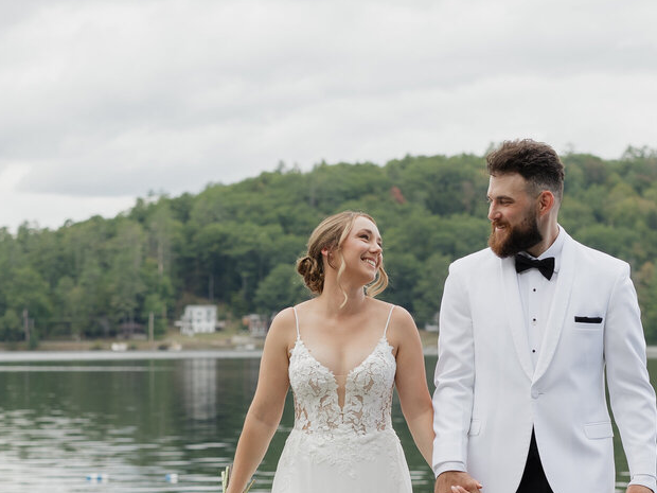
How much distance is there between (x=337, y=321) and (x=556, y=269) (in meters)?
0.89

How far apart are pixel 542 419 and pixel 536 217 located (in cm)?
71

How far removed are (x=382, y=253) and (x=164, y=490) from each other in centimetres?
1507

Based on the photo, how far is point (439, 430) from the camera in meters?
5.28

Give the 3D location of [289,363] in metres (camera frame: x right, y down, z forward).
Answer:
(-0.15, 0.45, 5.79)

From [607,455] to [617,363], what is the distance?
324 millimetres

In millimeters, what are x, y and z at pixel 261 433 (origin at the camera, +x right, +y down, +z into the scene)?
(-260, 721, 5829)

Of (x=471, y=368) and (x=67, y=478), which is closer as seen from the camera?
(x=471, y=368)

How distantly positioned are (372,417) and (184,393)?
4776cm

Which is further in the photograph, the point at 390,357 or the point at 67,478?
the point at 67,478

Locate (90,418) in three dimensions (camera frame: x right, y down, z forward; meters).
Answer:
(-5.97, 4.31, 37.85)

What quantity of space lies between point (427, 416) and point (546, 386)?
0.57 meters

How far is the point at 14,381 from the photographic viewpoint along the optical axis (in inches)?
2783

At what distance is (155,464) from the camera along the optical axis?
24081 millimetres

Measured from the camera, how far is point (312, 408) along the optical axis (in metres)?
5.69

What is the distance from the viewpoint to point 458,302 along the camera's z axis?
5.41m

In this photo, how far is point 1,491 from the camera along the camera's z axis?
2055 cm

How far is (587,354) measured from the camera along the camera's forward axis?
5299 millimetres

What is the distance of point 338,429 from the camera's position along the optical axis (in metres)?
5.65

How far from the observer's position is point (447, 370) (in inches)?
213
